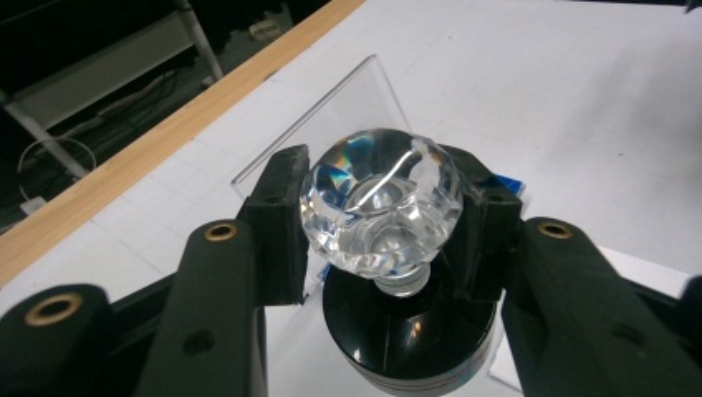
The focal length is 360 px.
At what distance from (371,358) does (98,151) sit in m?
1.794

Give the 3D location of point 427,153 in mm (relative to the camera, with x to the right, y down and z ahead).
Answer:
(20, -12, 93)

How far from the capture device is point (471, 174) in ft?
0.306

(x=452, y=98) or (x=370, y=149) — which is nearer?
(x=370, y=149)

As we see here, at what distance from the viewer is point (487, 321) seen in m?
0.105

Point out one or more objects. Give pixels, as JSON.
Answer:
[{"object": "clear glass stamp", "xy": [381, 205]}]

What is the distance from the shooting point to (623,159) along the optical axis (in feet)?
0.891

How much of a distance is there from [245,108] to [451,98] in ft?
0.723

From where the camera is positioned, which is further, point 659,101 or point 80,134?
point 80,134

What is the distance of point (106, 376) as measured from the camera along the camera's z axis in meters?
0.061

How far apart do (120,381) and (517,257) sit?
83 millimetres

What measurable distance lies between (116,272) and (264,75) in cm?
29.9

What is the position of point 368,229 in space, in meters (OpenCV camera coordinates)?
(0.004, 0.007, 0.088)

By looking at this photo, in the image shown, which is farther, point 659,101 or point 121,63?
point 121,63

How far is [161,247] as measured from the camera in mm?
286

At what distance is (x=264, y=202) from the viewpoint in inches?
3.24

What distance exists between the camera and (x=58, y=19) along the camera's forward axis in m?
1.241

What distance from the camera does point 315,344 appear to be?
0.710 feet
